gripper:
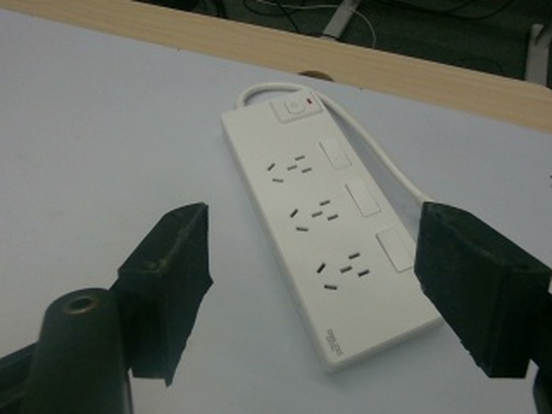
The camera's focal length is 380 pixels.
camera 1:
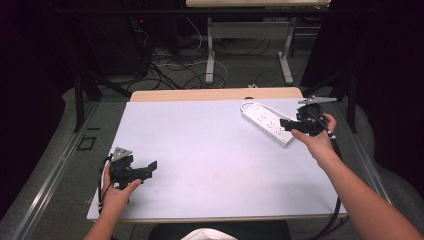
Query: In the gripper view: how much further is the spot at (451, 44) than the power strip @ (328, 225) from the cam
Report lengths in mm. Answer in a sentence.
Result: Measured from the camera, the spot at (451, 44) sits behind the power strip @ (328, 225) by 1078 mm.
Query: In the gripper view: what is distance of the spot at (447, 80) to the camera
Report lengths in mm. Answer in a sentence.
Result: The spot at (447, 80) is at a depth of 399 mm.
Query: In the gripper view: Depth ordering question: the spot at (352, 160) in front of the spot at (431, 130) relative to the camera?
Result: yes
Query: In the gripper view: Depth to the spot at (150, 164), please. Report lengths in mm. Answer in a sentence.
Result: From the lens, the spot at (150, 164) is about 319 mm away.
